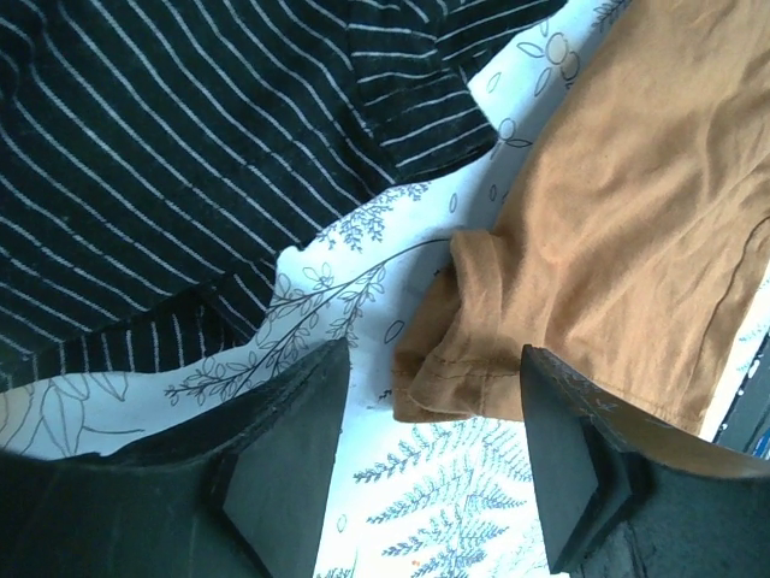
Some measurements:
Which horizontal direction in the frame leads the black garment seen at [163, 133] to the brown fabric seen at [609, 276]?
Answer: right
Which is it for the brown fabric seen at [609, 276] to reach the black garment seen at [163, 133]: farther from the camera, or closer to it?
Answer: closer
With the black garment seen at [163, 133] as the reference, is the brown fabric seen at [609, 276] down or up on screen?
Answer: down
